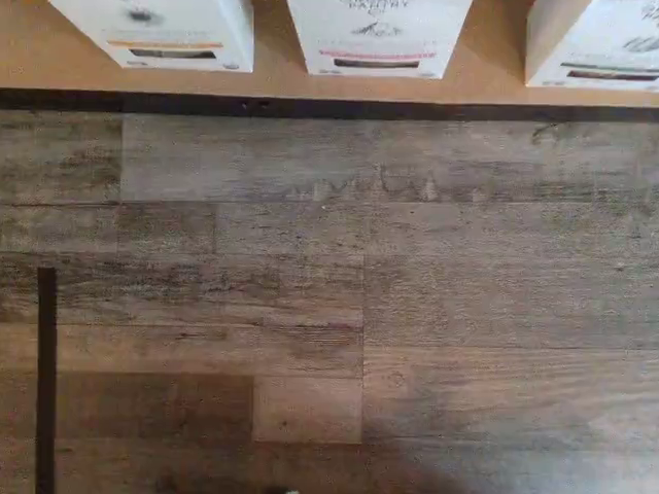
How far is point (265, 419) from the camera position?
61.0 cm

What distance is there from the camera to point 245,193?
24.56 inches

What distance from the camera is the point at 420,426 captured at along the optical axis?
23.71 inches

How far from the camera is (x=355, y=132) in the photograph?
0.624 meters

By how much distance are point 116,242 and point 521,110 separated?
41.6cm

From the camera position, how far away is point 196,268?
0.622m

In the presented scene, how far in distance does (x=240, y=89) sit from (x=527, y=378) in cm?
38.3

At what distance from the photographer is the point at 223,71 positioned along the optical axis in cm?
55.7

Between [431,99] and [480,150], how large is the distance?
0.300 feet

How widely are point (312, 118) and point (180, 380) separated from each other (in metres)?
0.292

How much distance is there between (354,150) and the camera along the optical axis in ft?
2.041

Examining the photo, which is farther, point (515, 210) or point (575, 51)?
point (515, 210)

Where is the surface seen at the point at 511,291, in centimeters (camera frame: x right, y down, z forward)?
(16.9, 3.3, 60.7)

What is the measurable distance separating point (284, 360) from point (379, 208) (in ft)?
0.583

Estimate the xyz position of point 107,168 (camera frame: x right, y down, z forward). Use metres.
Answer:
(-0.233, -0.091, 0.631)

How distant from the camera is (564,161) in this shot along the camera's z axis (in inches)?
24.16

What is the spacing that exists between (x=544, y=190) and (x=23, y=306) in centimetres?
53.1

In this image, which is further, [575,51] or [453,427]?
[453,427]

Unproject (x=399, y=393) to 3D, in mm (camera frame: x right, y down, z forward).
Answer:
(59, 132, 605)

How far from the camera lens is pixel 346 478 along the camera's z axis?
1.977 feet

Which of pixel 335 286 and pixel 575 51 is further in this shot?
pixel 335 286
